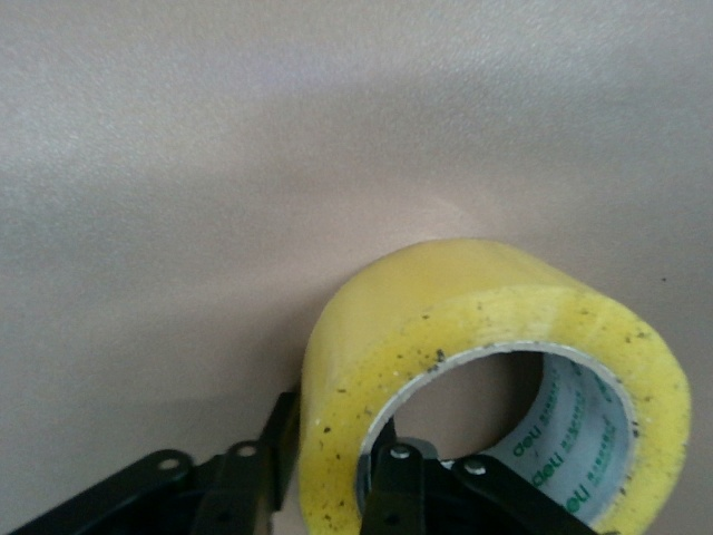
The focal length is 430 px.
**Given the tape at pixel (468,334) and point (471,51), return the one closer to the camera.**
tape at pixel (468,334)

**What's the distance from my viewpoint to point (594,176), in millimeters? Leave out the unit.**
143

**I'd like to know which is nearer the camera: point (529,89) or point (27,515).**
point (529,89)

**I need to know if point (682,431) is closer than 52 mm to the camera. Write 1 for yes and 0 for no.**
0

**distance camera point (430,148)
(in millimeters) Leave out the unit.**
135

